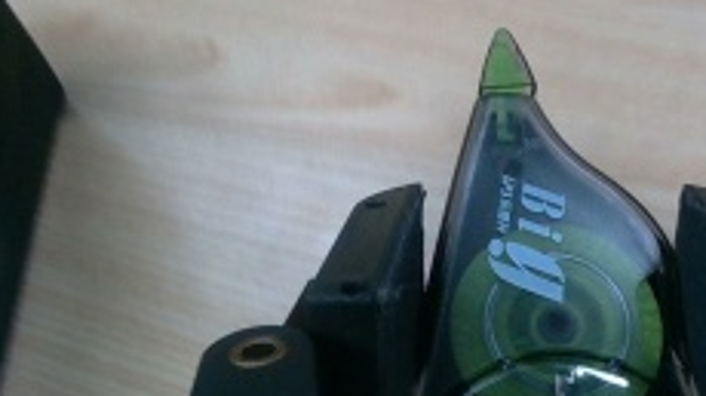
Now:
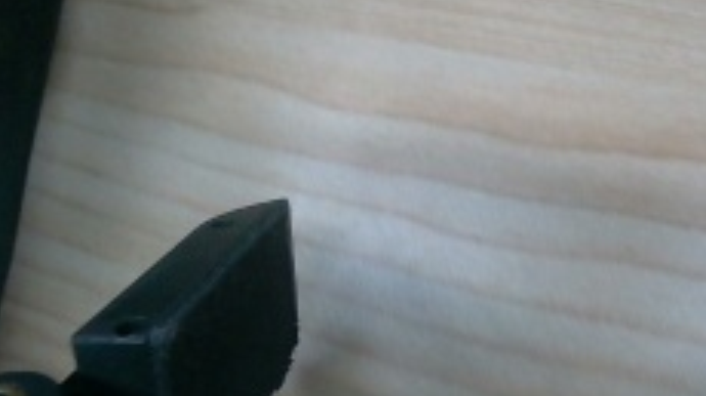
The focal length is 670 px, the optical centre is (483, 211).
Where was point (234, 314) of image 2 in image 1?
on the gripper
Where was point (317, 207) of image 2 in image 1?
out of view
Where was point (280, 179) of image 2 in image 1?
out of view
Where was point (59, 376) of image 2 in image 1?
on the gripper
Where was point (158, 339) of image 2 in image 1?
on the gripper
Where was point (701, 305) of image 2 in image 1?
out of view
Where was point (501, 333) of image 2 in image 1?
out of view
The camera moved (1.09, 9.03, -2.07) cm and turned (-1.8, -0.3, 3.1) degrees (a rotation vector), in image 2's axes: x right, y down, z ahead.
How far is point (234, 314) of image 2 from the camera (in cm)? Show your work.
Same point in image 1: it moves with the camera, so can't triangulate
Depth by eye: about 7.5 cm
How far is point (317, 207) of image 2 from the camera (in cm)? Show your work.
Same point in image 1: out of view, so can't triangulate
Depth by eye: about 11.9 cm
